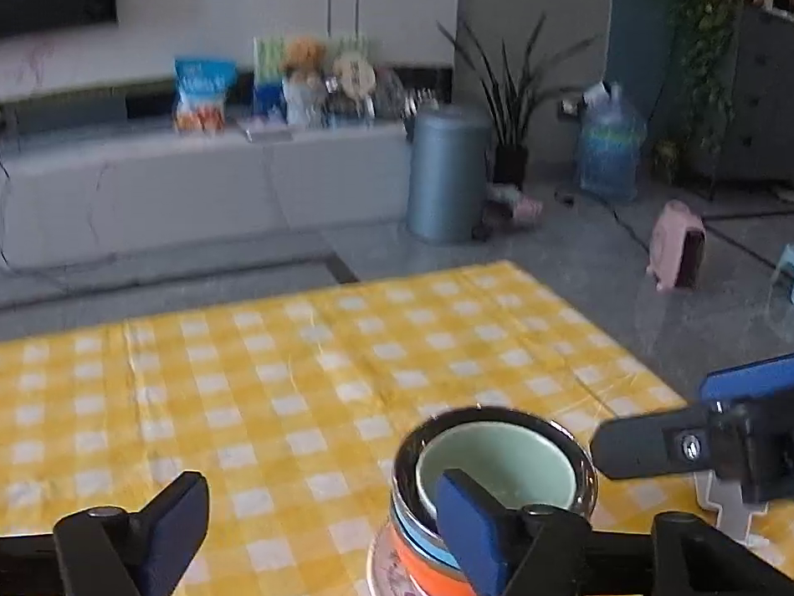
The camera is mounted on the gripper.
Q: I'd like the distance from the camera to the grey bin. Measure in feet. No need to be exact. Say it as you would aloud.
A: Six feet
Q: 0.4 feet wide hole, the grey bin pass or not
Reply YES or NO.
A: NO
